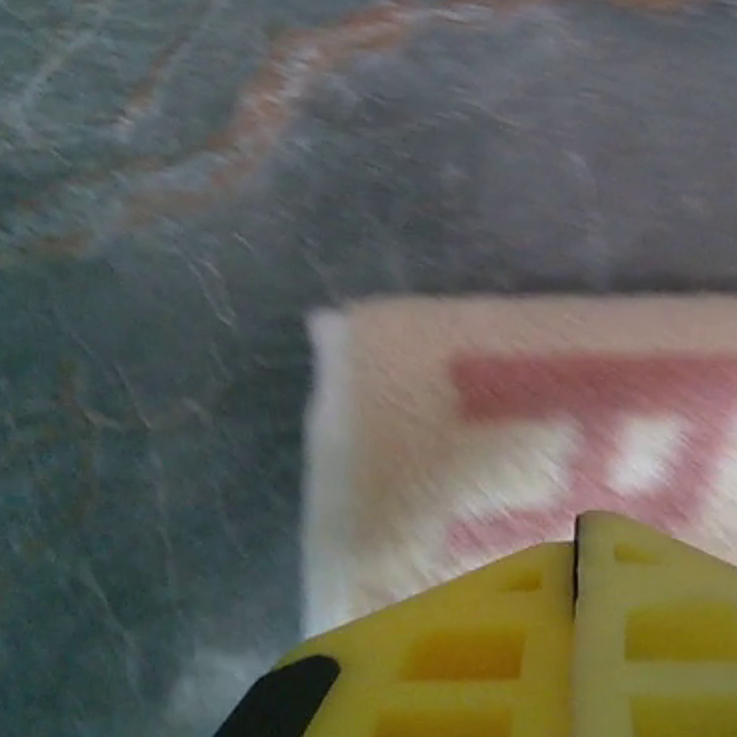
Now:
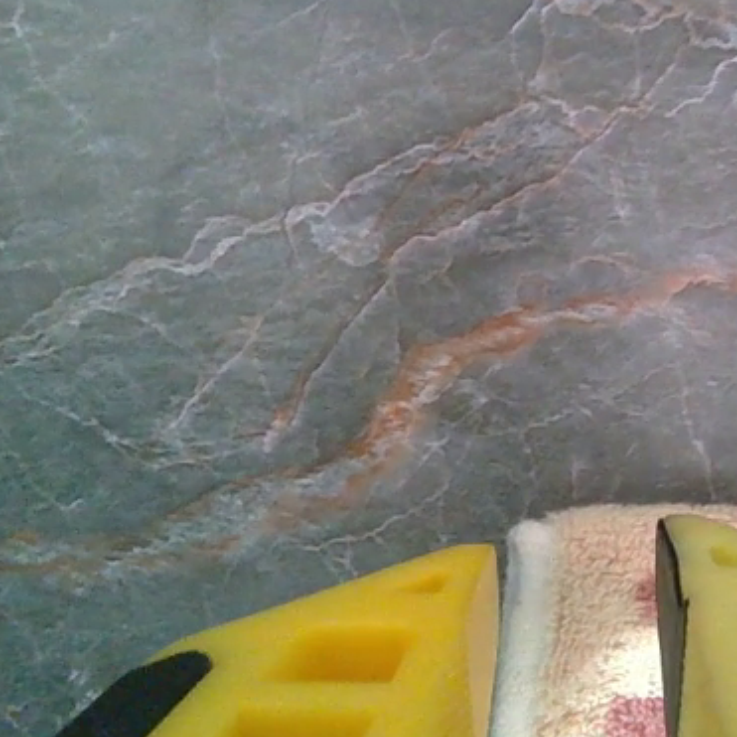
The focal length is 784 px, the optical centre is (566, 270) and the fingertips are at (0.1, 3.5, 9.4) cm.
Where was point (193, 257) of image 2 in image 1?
out of view
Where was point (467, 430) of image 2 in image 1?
[338, 129]
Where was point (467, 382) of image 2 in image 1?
[338, 77]
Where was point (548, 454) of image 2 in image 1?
[422, 159]
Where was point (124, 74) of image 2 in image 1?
out of view
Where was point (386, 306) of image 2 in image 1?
out of view
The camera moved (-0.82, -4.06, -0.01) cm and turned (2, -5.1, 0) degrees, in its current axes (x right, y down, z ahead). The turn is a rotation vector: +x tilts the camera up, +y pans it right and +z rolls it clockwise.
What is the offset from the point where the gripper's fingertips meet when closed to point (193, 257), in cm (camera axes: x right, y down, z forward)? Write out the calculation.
Same point in image 1: out of view, so can't triangulate
Estimated depth ≈ 10.9 cm
Right of the camera = (x − centre x) × depth ÷ focal length = (193 − 566) × 10.9 ÷ 784 = -5.2 cm
Down from the camera = (y − centre y) × depth ÷ focal length = (257 − 270) × 10.9 ÷ 784 = -0.2 cm
From the fingertips = (right, down, depth) − fingertips = (-5.2, -0.2, 10.9) − (0.1, 3.5, 9.4) = (-5.3, -3.7, 1.5) cm
If I closed now, would that point be between the fingertips? no
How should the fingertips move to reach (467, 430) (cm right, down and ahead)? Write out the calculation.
Same point in image 1: (338, 129)
Lens distortion: small
Corrected for the turn = (338, 129) rotated by (-2, 5.1, 0) degrees = (413, 160)
Shift in y = 160 − 430 = -270 px
Pixels from centre = 160 − 270 = -110 px
Depth = (focal length × move down − pixels from centre × move ahead) ÷ shift = (784 × (-4.06) − (-110) × (-0.01)) ÷ (-270) = (-3183.04 − 1.1) ÷ (-270) = -3184.14 ÷ (-270) = 11.8 cm
Right of the camera = (x − centre x) × depth ÷ focal length = (467 − 566) × 11.8 ÷ 784 = -1.5 cm
Down from the camera = (y − centre y) × depth ÷ focal length = (430 − 270) × 11.8 ÷ 784 = 2.4 cm
From the fingertips = (right, down, depth) − fingertips = (-1.5, 2.4, 11.8) − (0.1, 3.5, 9.4) = (-1.6, -1.1, 2.4) cm
If I closed now, would that point be between the fingertips? no
